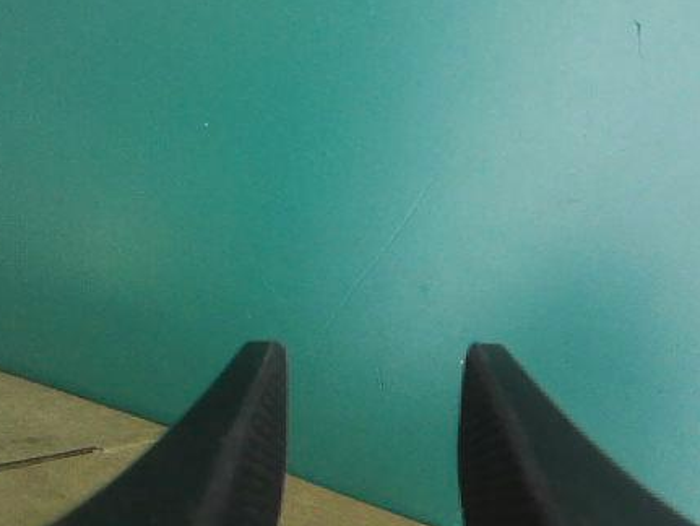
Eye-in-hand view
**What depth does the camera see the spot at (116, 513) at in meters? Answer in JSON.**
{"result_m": 0.077}

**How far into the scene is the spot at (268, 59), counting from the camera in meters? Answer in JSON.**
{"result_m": 0.315}

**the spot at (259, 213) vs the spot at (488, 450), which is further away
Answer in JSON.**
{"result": "spot at (259, 213)"}

